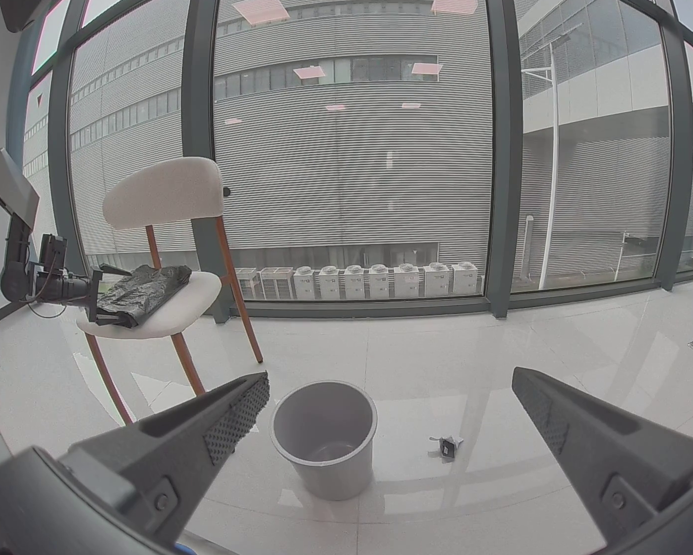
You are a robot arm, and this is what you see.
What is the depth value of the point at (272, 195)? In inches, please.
The camera is 47.3 inches from the point at (272, 195).
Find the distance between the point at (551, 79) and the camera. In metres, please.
Estimated at 0.758 metres.
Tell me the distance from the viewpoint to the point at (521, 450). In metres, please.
0.522 metres or so.
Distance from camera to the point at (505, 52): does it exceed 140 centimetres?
No.
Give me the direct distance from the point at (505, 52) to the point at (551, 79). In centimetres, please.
They're about 33.3 centimetres apart.
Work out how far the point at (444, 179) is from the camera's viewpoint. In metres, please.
Around 1.069 metres.
